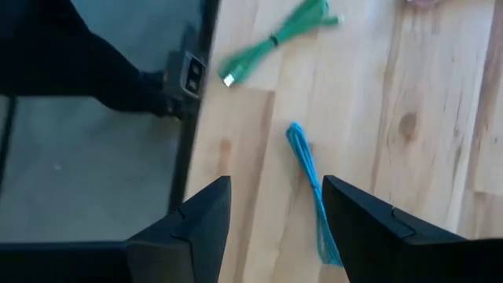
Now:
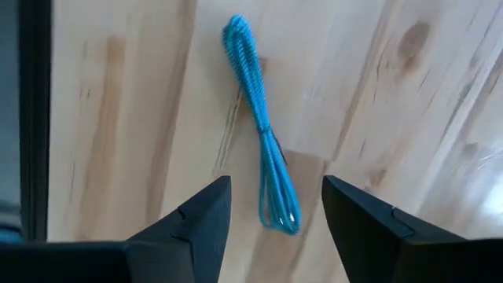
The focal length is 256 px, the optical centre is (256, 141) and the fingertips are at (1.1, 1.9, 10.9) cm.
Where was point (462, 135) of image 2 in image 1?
[468, 184]
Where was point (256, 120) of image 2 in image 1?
[310, 181]
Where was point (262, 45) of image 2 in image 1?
[310, 136]
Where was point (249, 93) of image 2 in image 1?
[304, 163]
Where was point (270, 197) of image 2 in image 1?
[324, 237]
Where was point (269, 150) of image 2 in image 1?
[320, 201]
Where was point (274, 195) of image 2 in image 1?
[326, 234]
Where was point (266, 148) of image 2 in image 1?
[318, 200]
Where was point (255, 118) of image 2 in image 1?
[310, 179]
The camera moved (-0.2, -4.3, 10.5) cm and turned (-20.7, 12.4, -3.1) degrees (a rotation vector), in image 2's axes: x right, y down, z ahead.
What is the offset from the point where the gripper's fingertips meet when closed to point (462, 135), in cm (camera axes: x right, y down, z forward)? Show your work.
Same point in image 1: (468, 184)
Lens distortion: small
Without the rotation = (468, 184) rotated by (20.7, -12.4, 3.1) degrees = (388, 99)
Disparity in x = 388 - 462 = -74 px
Pixels from centre = 388 - 256 = 132 px
Depth = (focal length * move right - pixels from centre * move ahead) / disparity = (256 * (-0.2) - 132 * 10.5) / (-74) = (-51.2 - 1386) / (-74) = -1437.2 / (-74) = 19.4 cm
Right of the camera ≈ 15.9 cm
Down from the camera ≈ -0.4 cm
Offset = (right, down, depth) - fingertips = (15.9, -0.4, 19.4) - (1.1, 1.9, 10.9) = (14.8, -2.3, 8.5) cm
Between the fingers? no
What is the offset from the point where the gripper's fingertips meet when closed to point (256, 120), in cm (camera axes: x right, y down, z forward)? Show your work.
Same point in image 1: (310, 181)
Lens distortion: small
Without the rotation = (310, 181) rotated by (20.7, -12.4, 3.1) degrees = (254, 89)
Disparity in y = 89 - 120 = -31 px
Pixels from centre = 89 - 141 = -52 px
Depth = (focal length * move down - pixels from centre * move ahead) / disparity = (256 * (-4.3) - (-52) * 10.5) / (-31) = (-1100.8 - (-546)) / (-31) = -554.8 / (-31) = 17.9 cm
Right of the camera = (x - centre x) * depth / focal length = (256 - 256) * 17.9 / 256 = 0.0 cm
Down from the camera = (y - centre y) * depth / focal length = (120 - 141) * 17.9 / 256 = -1.5 cm
Offset = (right, down, depth) - fingertips = (0.0, -1.5, 17.9) - (1.1, 1.9, 10.9) = (-1.1, -3.4, 7.0) cm
Between the fingers? no
